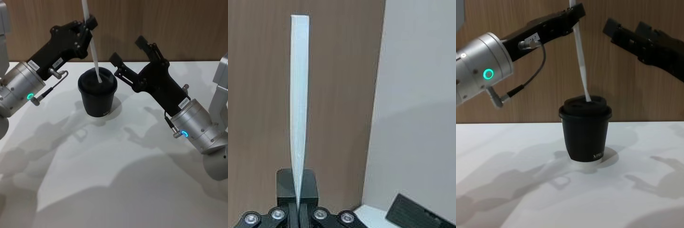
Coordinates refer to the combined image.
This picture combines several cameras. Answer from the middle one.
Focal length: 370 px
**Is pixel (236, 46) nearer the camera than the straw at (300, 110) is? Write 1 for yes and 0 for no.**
0

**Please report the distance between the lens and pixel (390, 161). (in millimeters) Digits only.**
830

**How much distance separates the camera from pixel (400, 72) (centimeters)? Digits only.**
78.6

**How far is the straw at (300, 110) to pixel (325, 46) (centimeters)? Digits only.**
43.0

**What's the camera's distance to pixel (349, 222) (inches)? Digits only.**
6.1

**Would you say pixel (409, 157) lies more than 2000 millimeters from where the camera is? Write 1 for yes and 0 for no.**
0

